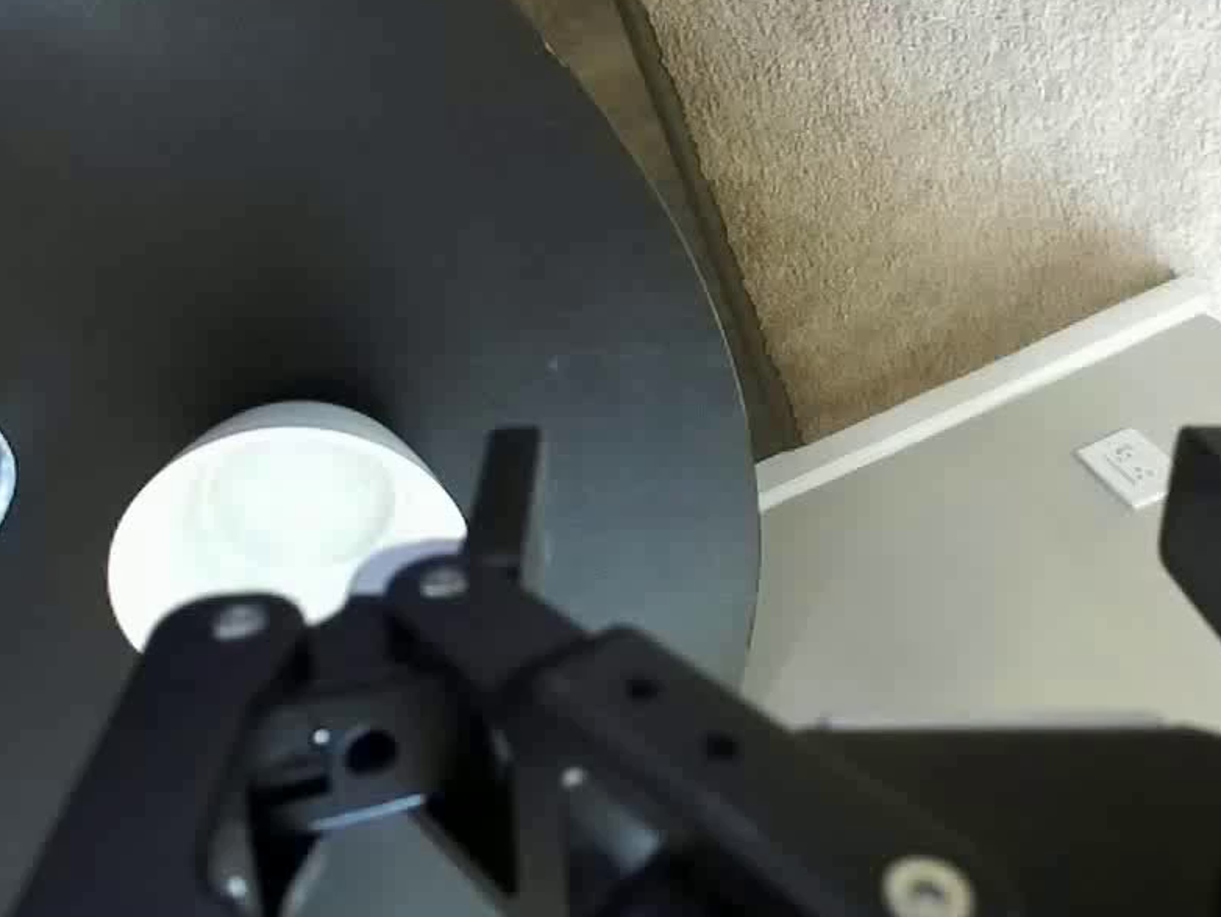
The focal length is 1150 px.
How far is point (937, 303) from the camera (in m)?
1.312
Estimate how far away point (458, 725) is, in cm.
11.5
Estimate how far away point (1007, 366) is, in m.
1.332
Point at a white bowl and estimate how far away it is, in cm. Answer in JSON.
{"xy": [302, 494], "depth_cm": 61.0}
